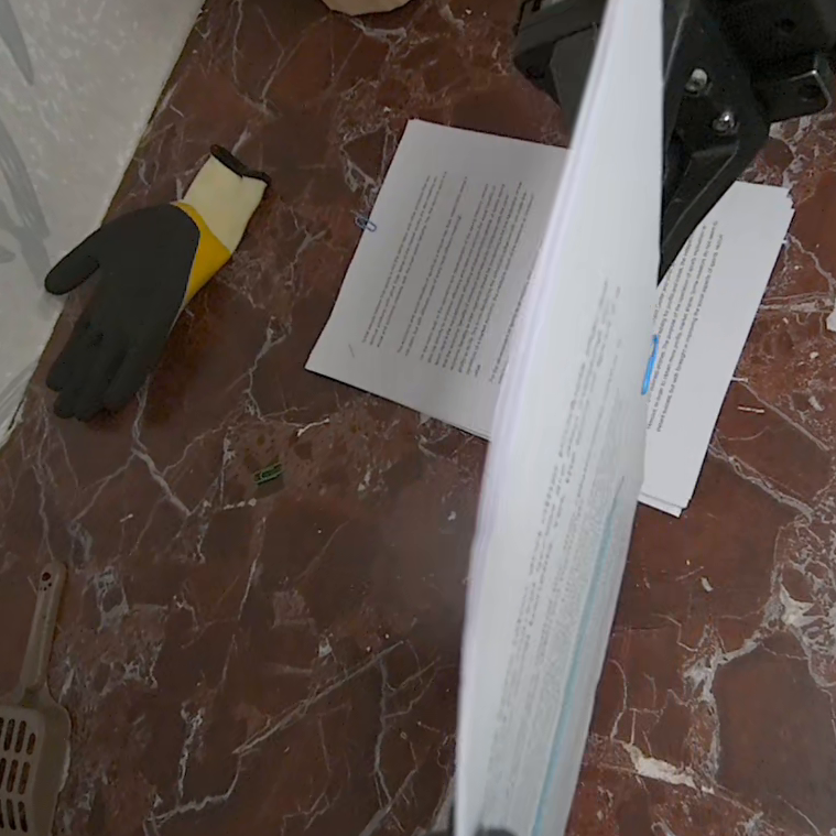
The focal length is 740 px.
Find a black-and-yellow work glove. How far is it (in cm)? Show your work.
Pixel: (154, 253)
Edges: (53, 390), (219, 148)
Apparent size = √((219 - 53)² + (390 - 148)²) = 293 px
True size ≈ 23.9 cm
Depth = focal length · true size / apparent size = 740 · 23.9 / 293 = 60.4 cm
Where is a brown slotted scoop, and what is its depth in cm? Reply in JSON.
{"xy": [7, 759], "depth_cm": 53.9}
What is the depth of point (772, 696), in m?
0.43
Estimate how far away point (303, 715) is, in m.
0.51
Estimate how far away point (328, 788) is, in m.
0.49
